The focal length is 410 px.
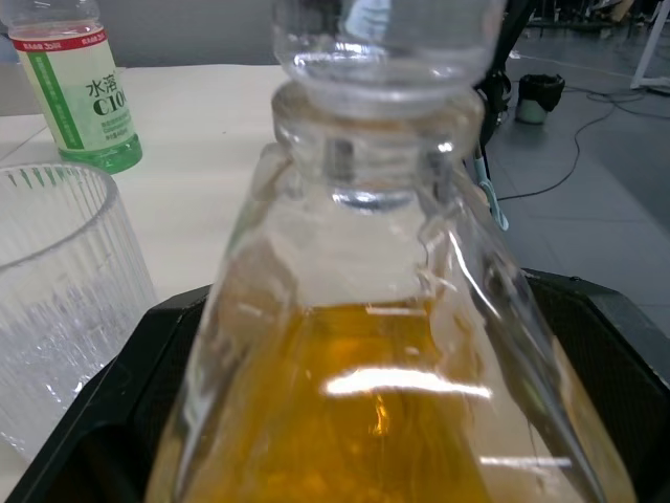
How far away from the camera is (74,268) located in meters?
0.114

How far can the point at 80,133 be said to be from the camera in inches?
12.35

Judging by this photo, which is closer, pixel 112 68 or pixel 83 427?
pixel 83 427

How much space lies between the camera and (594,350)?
0.066 meters

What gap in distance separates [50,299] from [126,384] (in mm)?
71

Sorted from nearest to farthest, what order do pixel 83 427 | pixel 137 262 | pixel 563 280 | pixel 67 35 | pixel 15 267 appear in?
pixel 83 427 → pixel 563 280 → pixel 15 267 → pixel 137 262 → pixel 67 35

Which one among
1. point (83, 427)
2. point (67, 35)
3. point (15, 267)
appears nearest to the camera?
point (83, 427)

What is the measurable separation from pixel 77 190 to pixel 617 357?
16.6cm

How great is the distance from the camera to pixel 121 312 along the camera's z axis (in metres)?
0.135

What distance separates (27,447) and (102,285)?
0.068 m

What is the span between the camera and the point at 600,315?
67 mm

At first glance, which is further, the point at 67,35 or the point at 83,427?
the point at 67,35

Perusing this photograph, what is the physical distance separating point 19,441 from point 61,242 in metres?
0.080

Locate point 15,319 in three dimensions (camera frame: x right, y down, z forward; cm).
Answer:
(-8.5, 1.8, 10.8)

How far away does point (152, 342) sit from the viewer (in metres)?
0.064

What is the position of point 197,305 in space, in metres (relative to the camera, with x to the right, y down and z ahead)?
(-0.024, 0.010, 0.072)

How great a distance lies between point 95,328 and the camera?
0.127 m

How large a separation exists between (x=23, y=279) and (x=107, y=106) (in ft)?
0.864

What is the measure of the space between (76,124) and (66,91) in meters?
0.024

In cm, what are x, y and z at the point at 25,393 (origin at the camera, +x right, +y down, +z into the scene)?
(-9.3, 4.3, 12.2)

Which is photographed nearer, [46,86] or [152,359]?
[152,359]

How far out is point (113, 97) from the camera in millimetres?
321

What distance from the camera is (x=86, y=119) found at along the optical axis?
1.018ft
